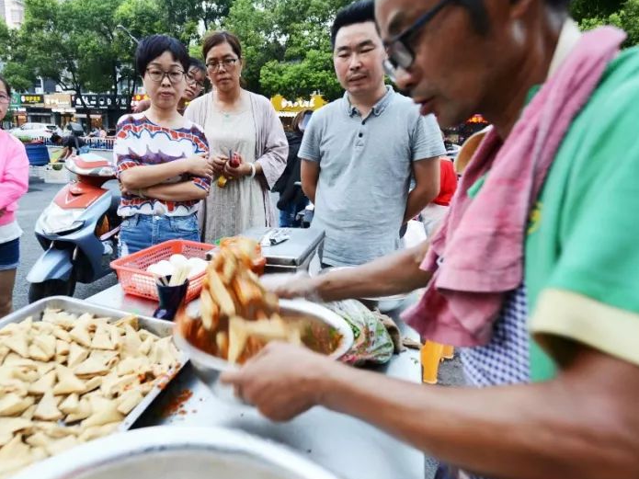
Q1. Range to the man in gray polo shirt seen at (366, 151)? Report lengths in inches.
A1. around 73.7 in

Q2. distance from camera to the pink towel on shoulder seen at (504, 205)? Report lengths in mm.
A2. around 638 mm

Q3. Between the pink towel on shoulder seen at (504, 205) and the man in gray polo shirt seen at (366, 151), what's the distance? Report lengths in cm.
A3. around 126.0 cm

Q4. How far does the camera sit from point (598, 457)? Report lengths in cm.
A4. around 51.1 cm

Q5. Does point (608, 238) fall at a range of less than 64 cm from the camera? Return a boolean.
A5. true

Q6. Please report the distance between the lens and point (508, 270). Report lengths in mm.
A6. around 648 mm

